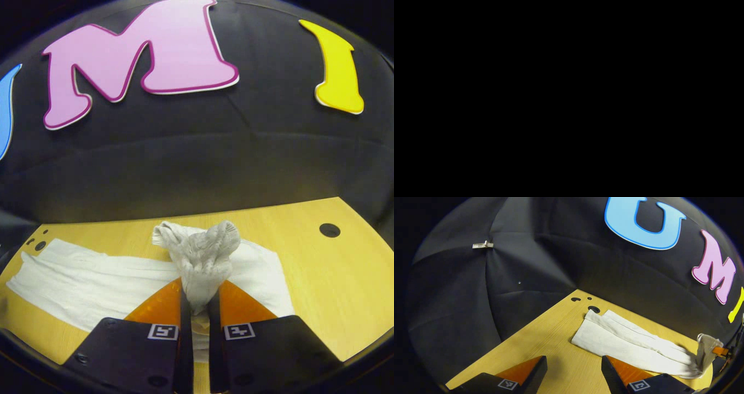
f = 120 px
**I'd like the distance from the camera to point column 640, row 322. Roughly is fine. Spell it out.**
Four hundred forty millimetres.

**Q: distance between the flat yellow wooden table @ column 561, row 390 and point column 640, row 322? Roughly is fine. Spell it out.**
Four hundred fifty-five millimetres.

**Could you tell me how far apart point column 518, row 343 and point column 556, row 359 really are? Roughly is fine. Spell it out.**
One hundred seven millimetres.

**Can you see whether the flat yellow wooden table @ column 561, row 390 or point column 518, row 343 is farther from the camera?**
Point column 518, row 343.

